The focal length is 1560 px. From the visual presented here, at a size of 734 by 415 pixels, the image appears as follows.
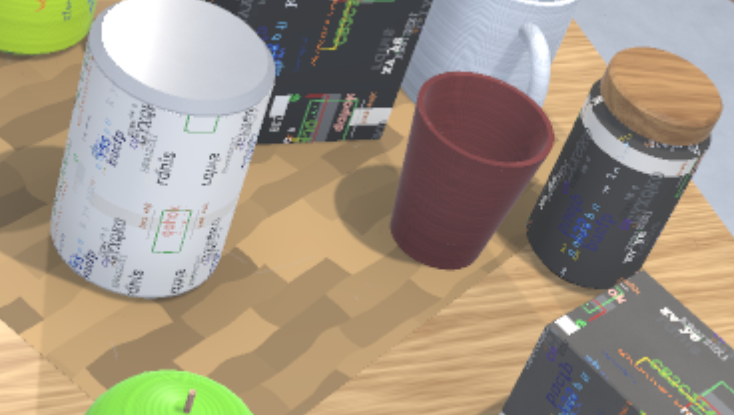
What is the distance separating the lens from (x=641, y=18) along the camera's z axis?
8.319ft

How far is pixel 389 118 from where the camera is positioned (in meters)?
0.807

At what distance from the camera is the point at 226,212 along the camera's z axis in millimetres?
652

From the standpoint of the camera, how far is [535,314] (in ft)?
2.390

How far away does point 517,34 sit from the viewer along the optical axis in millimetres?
778

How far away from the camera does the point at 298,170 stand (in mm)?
756

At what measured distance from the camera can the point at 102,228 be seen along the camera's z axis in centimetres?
63.8

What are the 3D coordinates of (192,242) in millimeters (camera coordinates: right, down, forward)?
(-72, 14, 647)

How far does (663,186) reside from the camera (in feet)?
2.307

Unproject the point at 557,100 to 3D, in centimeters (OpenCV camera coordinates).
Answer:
(10.6, -5.9, 86.3)
